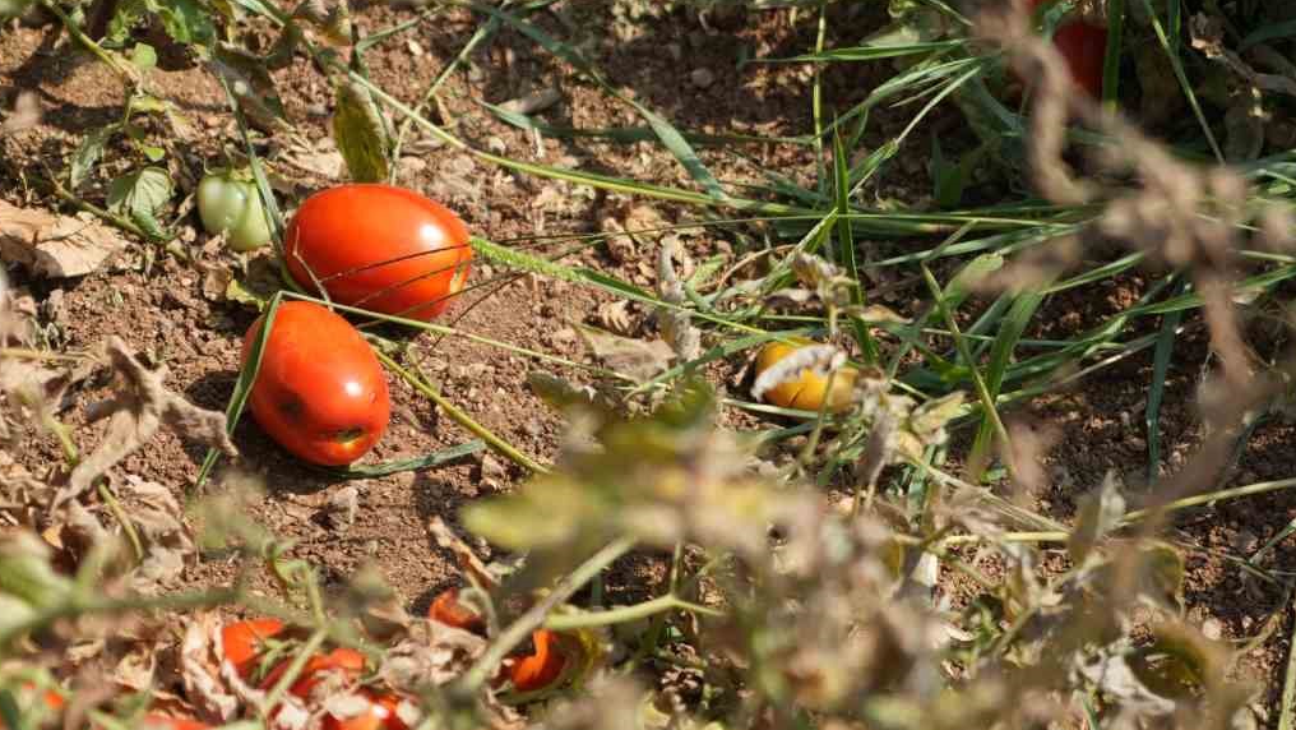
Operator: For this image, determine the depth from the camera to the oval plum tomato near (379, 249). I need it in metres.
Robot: 1.025 metres, roughly.
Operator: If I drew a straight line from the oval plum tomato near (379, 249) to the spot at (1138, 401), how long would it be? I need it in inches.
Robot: 11.9 inches
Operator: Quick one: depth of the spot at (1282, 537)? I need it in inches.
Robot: Somewhere near 39.5 inches.
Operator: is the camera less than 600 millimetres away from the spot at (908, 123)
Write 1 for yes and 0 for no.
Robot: 0
